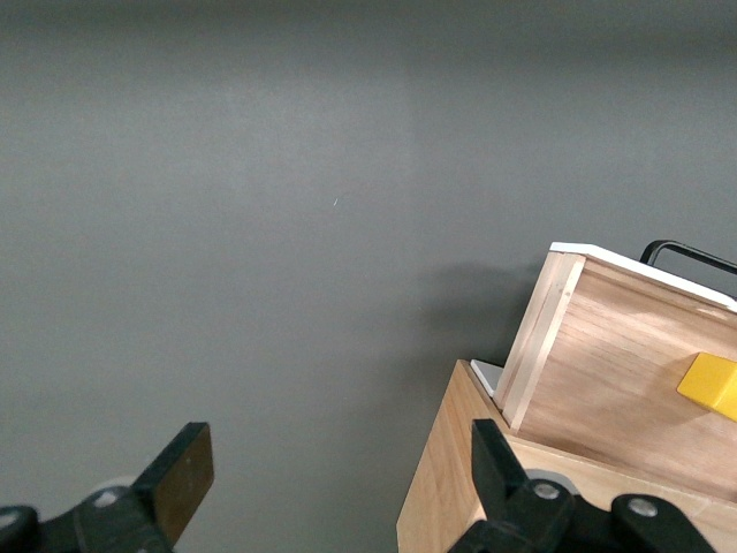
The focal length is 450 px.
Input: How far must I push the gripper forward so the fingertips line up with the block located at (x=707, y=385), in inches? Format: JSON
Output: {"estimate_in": 9.9}
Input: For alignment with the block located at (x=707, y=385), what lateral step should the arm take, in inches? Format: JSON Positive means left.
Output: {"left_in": -12.9}
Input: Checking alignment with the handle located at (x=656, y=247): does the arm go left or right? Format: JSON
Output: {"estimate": "right"}
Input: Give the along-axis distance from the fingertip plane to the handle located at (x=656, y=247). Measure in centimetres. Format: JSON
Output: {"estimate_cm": 25.6}
